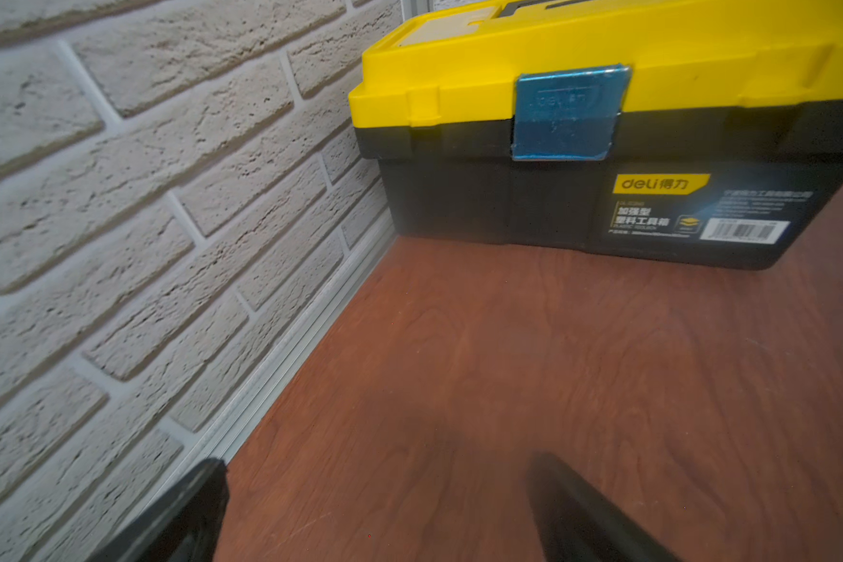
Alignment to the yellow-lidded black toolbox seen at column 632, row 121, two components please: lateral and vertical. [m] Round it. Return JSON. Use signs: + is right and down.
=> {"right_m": 0.17, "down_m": -0.08}
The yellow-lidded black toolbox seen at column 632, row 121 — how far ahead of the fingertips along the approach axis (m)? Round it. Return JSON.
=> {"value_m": 0.18}
